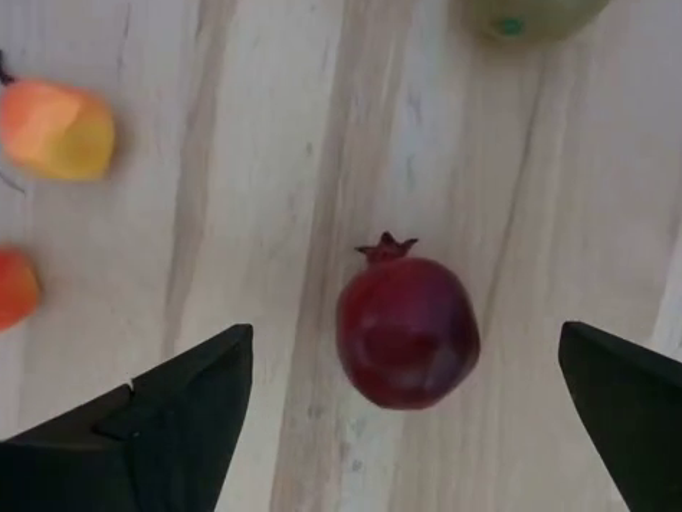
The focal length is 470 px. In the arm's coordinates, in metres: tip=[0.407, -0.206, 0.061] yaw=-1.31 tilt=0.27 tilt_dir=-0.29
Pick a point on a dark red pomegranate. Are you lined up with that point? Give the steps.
Dark red pomegranate: pixel (409, 328)
Going straight down, the gripper lands at: (386, 317)
Offset right in the picture ~ 0.006 m
Offset up in the picture ~ -0.003 m
Picture right, in the arm's axes = (cos(yaw), sin(yaw)) = (cos(-1.31), sin(-1.31)) = (0.258, -0.966)
Picture up, in the arm's axes = (-sin(yaw), cos(yaw)) = (0.966, 0.258)
Move = offset right * picture right + offset up * picture up = 0.006 * (0.258, -0.966) + (-0.003) * (0.966, 0.258) = (-0.001, -0.007) m
Target = tip + move = (0.407, -0.206) + (-0.001, -0.007) = (0.406, -0.213) m
Distance to move = sqrt((-0.001)**2 + (-0.007)**2) = 0.007 m
Lined up (within 0.02 m)? 0.007 < 0.02, so yes
